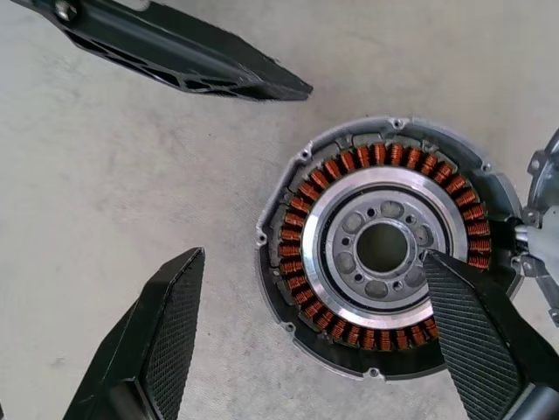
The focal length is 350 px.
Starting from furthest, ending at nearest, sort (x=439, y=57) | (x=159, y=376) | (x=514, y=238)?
(x=439, y=57) → (x=514, y=238) → (x=159, y=376)

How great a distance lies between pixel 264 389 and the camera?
14.8 cm

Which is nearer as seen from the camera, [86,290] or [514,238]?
[514,238]

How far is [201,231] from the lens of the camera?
0.156 m

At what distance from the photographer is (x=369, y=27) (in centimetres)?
14.7

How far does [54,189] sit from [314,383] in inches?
5.66

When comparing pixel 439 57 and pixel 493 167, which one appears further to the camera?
pixel 439 57

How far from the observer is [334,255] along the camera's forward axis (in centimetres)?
12.0

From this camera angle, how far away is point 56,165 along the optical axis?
6.17 inches

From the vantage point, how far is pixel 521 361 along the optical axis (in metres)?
0.061

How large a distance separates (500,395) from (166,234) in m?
0.131

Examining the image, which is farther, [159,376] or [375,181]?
[375,181]

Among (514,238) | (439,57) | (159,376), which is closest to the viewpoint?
(159,376)

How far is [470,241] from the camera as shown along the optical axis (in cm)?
12.1

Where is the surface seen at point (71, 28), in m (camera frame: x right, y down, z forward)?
(-0.057, -0.050, 0.096)

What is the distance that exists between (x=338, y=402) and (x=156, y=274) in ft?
0.343

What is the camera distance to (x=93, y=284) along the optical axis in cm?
15.4

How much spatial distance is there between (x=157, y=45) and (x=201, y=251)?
60 mm

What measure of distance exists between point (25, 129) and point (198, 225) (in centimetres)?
9.1

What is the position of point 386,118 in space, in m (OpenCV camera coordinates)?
(0.039, -0.032, 0.121)

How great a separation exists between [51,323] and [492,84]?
21.6 centimetres

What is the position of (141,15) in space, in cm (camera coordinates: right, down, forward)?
(-3.7, -5.3, 9.4)

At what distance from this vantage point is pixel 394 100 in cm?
14.6
